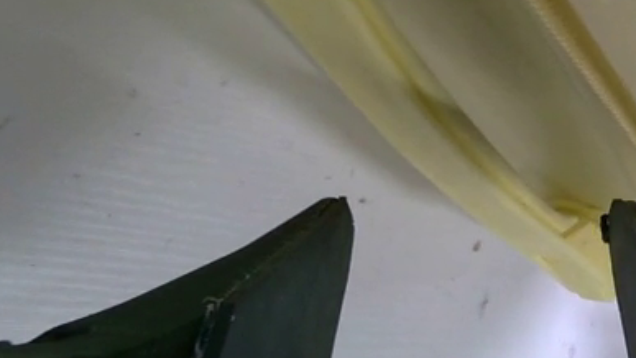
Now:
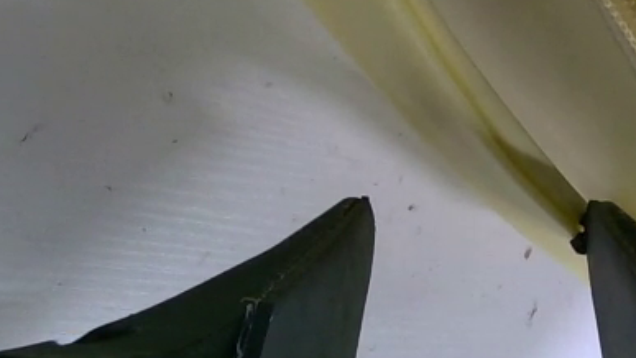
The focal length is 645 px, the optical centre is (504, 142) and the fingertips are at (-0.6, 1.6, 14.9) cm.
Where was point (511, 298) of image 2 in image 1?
[463, 289]
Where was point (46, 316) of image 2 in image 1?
[18, 298]
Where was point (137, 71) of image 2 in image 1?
[101, 69]
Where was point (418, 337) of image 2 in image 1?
[373, 326]
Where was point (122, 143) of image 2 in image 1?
[88, 135]
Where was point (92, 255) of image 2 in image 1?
[60, 238]
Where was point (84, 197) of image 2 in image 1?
[52, 185]
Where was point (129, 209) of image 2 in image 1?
[94, 196]
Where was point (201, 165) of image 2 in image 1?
[163, 156]
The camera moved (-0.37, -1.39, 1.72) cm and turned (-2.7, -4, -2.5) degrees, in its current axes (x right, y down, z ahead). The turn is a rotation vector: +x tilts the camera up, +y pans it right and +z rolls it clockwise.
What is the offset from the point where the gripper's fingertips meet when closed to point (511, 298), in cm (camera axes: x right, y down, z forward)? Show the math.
Same point in image 1: (463, 289)
Lens distortion: small
Without the rotation = (463, 289) rotated by (2.7, 4, 2.5) degrees = (503, 256)
Parallax in y = 256 - 298 = -42 px
Pixels from centre = 256 - 142 = 114 px
Depth = (focal length * move down - pixels from centre * move ahead) / parallax = (645 * (-1.39) - 114 * 1.72) / (-42) = (-896.55 - 196.08) / (-42) = -1092.63 / (-42) = 26.0 cm
Right of the camera = (x - centre x) * depth / focal length = (511 - 504) * 26.0 / 645 = 0.3 cm
Down from the camera = (y - centre y) * depth / focal length = (298 - 142) * 26.0 / 645 = 6.3 cm
From the fingertips = (right, down, depth) - fingertips = (0.3, 6.3, 26.0) - (-0.6, 1.6, 14.9) = (0.9, 4.7, 11.1) cm
Between the fingers? no
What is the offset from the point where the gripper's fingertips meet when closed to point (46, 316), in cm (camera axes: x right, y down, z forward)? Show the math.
Same point in image 1: (18, 298)
Lens distortion: small
Without the rotation = (18, 298) rotated by (2.7, 4, 2.5) degrees = (84, 240)
Parallax in y = 240 - 316 = -76 px
Pixels from centre = 240 - 142 = 98 px
Depth = (focal length * move down - pixels from centre * move ahead) / parallax = (645 * (-1.39) - 98 * 1.72) / (-76) = (-896.55 - 168.56) / (-76) = -1065.11 / (-76) = 14.0 cm
Right of the camera = (x - centre x) * depth / focal length = (46 - 504) * 14.0 / 645 = -9.9 cm
Down from the camera = (y - centre y) * depth / focal length = (316 - 142) * 14.0 / 645 = 3.8 cm
From the fingertips = (right, down, depth) - fingertips = (-9.9, 3.8, 14.0) - (-0.6, 1.6, 14.9) = (-9.3, 2.2, -0.9) cm
Between the fingers? no
